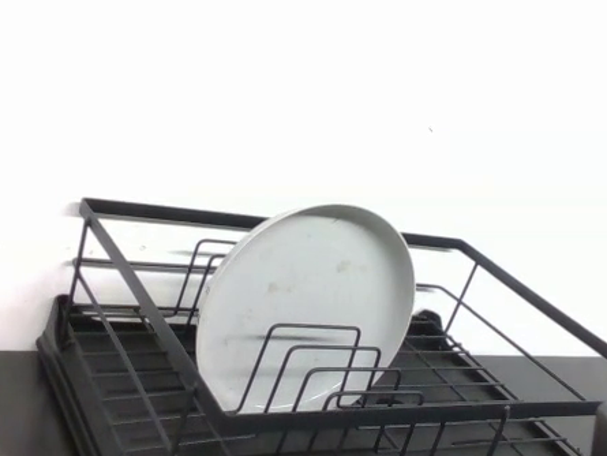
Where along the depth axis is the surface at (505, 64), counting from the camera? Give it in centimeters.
78.4 cm
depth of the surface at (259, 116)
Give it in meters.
0.701 m
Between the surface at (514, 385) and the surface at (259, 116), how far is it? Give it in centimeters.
41.9 cm
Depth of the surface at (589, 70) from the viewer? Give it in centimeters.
82.9 cm
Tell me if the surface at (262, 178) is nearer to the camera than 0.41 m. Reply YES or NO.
NO
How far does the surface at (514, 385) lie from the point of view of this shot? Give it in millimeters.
886 mm
